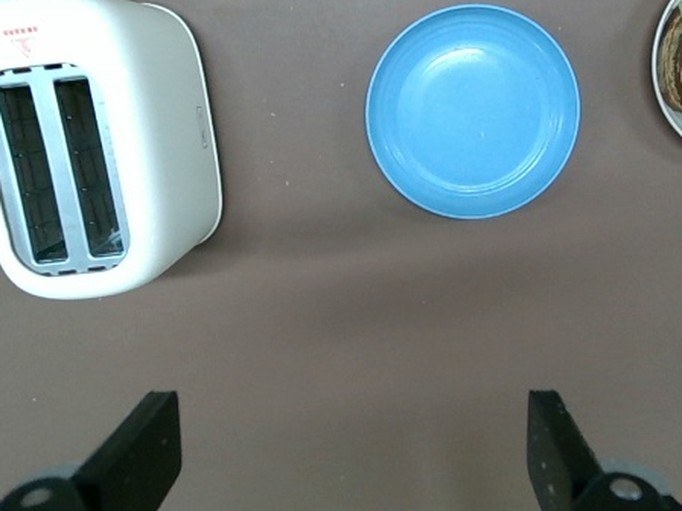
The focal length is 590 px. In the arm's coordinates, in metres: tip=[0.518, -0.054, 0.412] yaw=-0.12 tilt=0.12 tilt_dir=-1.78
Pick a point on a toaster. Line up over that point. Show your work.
Toaster: at (78, 85)
Going straight down, the gripper lands at: (386, 155)
Gap right in the image: about -0.219 m
Gap up in the image: about 0.077 m
Image right, in the arm's axes = (cos(yaw), sin(yaw)) = (cos(-0.12), sin(-0.12)) = (0.993, -0.120)
Image up, in the arm's axes = (-sin(yaw), cos(yaw)) = (0.120, 0.993)
Move = gap right * image right + gap up * image up = -0.219 * (0.993, -0.120) + 0.077 * (0.120, 0.993) = (-0.208, 0.103) m
New position = tip + move = (0.518, -0.054) + (-0.208, 0.103) = (0.310, 0.049) m
Distance to move = sqrt((-0.208)^2 + 0.103^2) = 0.232 m
Lined up already (within 0.02 m)? 0.232 >= 0.02, so no
